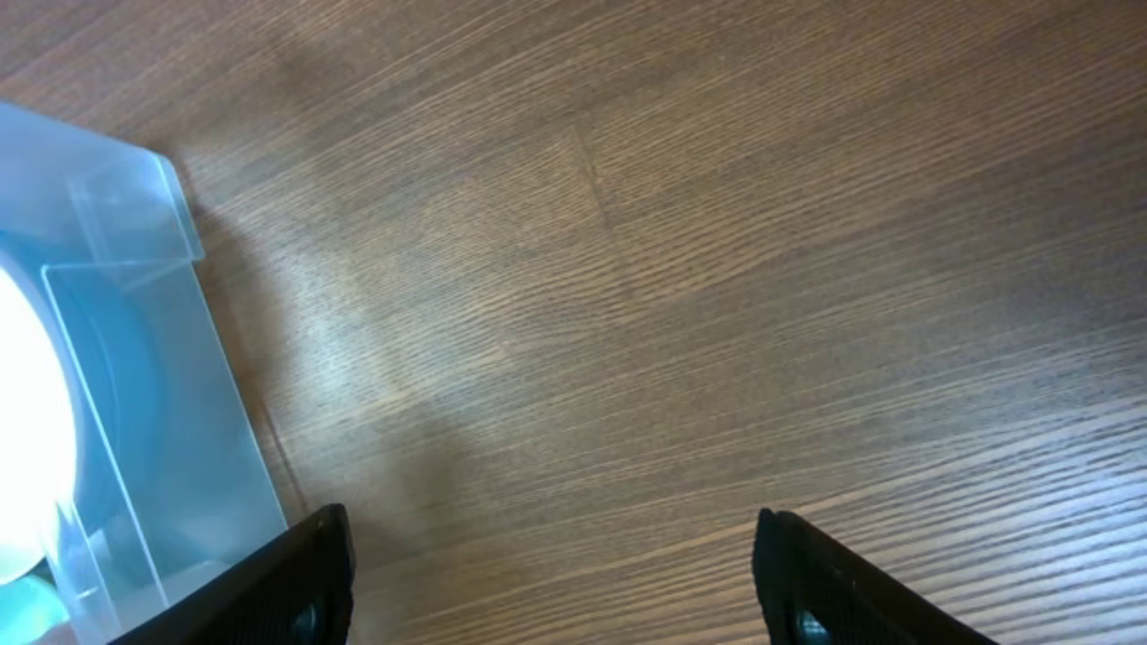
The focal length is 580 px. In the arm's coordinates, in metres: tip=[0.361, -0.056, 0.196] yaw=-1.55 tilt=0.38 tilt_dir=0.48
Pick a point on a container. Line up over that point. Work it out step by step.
Container: at (146, 502)
Spot straight below the gripper: (641, 354)
Offset right in the image ≈ -0.206 m
Offset up in the image ≈ -0.059 m
Image right, in the arm's axes = (cos(yaw), sin(yaw)) = (cos(-1.55), sin(-1.55)) = (0.021, -1.000)
Image up, in the arm's axes = (-sin(yaw), cos(yaw)) = (1.000, 0.021)
Move = offset right × image right + offset up × image up = -0.206 × (0.021, -1.000) + (-0.059) × (1.000, 0.021) = (-0.063, 0.205) m
New position = tip + move = (0.361, -0.056) + (-0.063, 0.205) = (0.298, 0.149) m
Distance to move = √((-0.063)² + 0.205²) = 0.214 m
Lined up before the move (within 0.02 m)? 0.214 ≥ 0.02, so no
